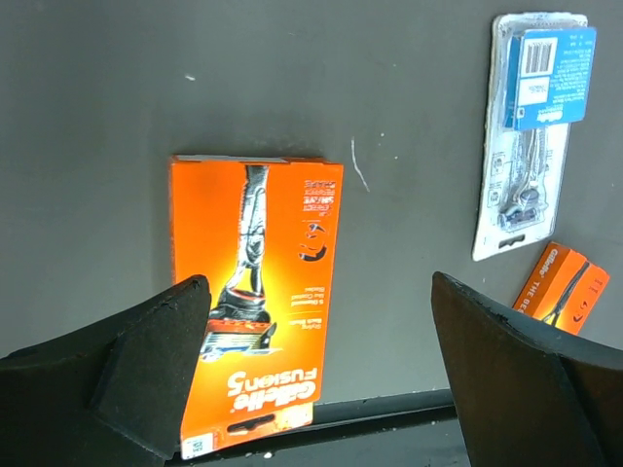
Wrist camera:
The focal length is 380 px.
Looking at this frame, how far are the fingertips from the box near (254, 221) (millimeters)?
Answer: 83 mm
